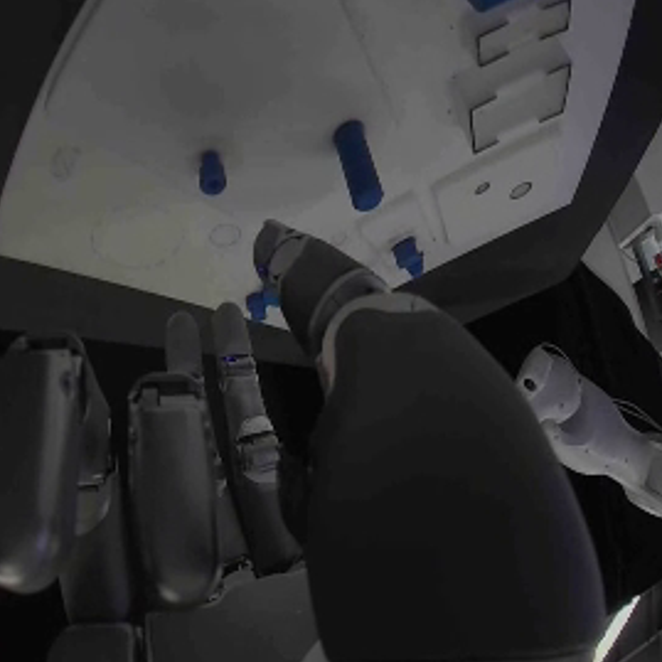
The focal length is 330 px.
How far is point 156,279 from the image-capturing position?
0.791 feet

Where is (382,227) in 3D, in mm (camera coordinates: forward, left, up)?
(281, -44, 71)

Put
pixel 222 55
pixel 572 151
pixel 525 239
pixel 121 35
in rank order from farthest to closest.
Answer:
pixel 525 239 → pixel 572 151 → pixel 222 55 → pixel 121 35

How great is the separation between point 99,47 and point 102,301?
205mm

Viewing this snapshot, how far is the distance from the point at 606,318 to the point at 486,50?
1.70 m

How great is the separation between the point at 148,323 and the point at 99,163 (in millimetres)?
195

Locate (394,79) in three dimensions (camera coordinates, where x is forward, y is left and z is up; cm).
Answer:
(15.9, -3.4, 10.7)

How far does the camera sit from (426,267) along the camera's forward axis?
39.1 cm

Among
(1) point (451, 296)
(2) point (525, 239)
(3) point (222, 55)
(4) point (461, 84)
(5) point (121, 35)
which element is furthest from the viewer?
(1) point (451, 296)

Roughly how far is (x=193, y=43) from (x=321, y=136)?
7.8cm

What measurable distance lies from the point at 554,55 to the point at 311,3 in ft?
0.43

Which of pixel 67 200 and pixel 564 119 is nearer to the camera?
pixel 67 200

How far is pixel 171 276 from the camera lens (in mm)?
246

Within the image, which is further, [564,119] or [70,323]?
[70,323]

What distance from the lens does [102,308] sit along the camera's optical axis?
0.824 feet

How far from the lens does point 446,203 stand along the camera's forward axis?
0.27 meters

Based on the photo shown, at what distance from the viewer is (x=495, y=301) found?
2.224 ft

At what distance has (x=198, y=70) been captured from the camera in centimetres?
10.9

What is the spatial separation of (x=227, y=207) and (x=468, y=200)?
0.20 m

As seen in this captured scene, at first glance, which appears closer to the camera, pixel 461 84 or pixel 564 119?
pixel 461 84

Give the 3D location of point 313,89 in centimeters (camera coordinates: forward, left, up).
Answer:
(13.7, 0.7, 8.7)

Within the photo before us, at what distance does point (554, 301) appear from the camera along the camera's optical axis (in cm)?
128.3

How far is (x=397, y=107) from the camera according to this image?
17.6 centimetres
